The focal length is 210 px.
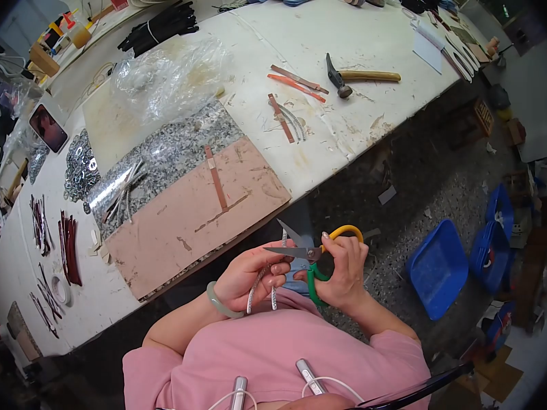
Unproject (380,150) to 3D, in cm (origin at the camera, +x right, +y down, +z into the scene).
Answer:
(57.5, -29.3, 100.3)

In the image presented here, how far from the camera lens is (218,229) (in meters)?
0.366

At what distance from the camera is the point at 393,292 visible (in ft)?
3.734

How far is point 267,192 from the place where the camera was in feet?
1.240

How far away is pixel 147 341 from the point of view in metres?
0.263

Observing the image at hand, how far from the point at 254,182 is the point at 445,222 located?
56.41 inches

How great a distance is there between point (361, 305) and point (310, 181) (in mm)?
250

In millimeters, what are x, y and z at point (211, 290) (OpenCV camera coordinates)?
(-87, 122, 273)

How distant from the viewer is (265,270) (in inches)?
11.78

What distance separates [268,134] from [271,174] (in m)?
0.096

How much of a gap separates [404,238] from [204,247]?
1.279 metres

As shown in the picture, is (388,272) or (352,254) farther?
(388,272)

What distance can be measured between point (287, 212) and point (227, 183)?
0.152 metres

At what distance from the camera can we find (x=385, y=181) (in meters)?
1.183

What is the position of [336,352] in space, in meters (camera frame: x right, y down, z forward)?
(0.078, 0.181, 0.205)

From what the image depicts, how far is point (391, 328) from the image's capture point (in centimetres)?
29.5

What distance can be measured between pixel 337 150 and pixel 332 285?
0.894 ft

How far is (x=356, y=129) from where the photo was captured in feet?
1.423

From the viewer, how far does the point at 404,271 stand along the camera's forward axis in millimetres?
1165
